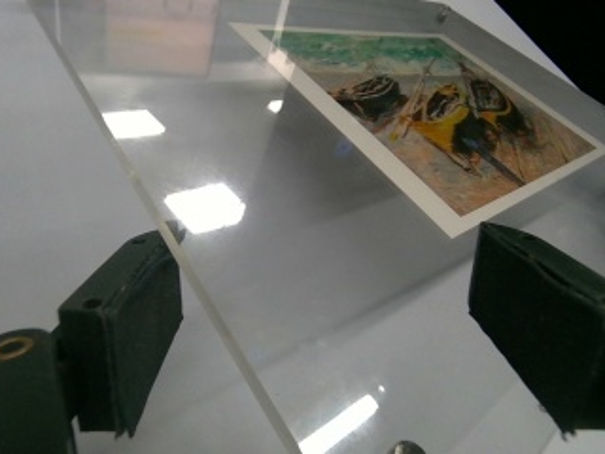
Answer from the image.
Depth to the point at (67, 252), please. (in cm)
Approx. 12.2 centimeters.
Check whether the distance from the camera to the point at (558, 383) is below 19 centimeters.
Yes.
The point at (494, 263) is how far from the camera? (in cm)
Approx. 9.1 centimeters.
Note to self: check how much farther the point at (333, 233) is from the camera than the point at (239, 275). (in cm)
Approx. 3.5 centimeters.
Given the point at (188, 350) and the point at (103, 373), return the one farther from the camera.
The point at (188, 350).
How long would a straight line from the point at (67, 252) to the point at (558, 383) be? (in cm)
Approx. 12.9 centimeters.
